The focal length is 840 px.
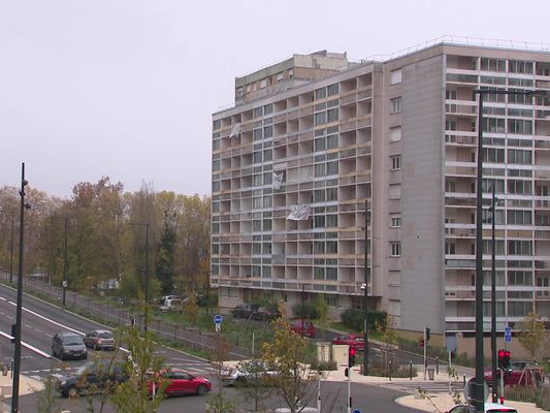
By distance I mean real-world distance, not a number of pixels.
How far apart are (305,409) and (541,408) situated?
36.0 feet

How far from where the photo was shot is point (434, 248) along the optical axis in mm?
64948

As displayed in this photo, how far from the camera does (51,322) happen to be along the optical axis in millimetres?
67452

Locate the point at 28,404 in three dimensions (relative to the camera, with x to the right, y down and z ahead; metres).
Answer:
(-9.65, 7.73, 33.10)

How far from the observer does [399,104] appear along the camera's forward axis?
69.6 m

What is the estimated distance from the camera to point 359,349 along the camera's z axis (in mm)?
56226

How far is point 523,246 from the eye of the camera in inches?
2615

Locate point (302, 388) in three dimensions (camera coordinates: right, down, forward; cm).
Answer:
(74, 485, 2251)

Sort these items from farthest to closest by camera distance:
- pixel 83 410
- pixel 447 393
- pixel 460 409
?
pixel 447 393 > pixel 83 410 > pixel 460 409

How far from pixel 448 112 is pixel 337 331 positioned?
20503 mm

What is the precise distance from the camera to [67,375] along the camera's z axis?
3829 cm

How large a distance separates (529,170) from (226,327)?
1069 inches

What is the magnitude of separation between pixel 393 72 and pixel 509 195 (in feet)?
45.5

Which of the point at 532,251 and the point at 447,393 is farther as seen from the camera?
the point at 532,251

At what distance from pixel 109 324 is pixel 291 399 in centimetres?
4768

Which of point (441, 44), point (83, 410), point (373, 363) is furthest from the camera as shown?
point (441, 44)

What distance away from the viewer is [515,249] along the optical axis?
6598 cm

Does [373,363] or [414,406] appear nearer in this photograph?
[414,406]

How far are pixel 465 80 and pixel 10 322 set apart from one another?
39.7 meters

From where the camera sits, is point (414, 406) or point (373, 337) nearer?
point (414, 406)

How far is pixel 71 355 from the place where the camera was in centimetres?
4818

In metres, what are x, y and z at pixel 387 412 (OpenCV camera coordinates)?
(4.19, 7.67, 31.47)

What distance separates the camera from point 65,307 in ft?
251
